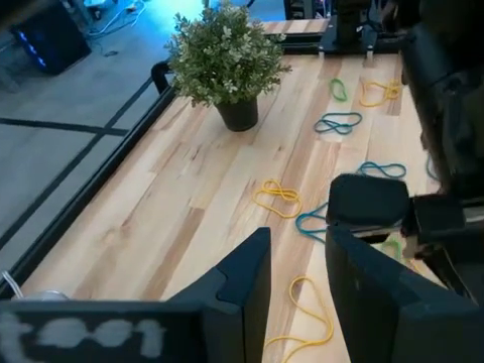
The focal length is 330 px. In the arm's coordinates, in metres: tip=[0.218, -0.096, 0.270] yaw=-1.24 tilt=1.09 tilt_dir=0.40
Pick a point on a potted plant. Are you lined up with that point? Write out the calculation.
Potted plant: at (225, 65)
Where the gripper would land if it went straight down: below the image
Gap right in the image: about -0.099 m
Gap up in the image: about 0.399 m
Image right, in the arm's axes = (cos(yaw), sin(yaw)) = (cos(-1.24), sin(-1.24)) = (0.325, -0.946)
Image up, in the arm's axes = (-sin(yaw), cos(yaw)) = (0.946, 0.325)
Move = gap right * image right + gap up * image up = -0.099 * (0.325, -0.946) + 0.399 * (0.946, 0.325) = (0.345, 0.223) m
New position = tip + move = (0.218, -0.096) + (0.345, 0.223) = (0.563, 0.127) m
Length of the move = sqrt(0.345^2 + 0.223^2) = 0.411 m
Lined up (within 0.02 m)? 0.411 >= 0.02, so no
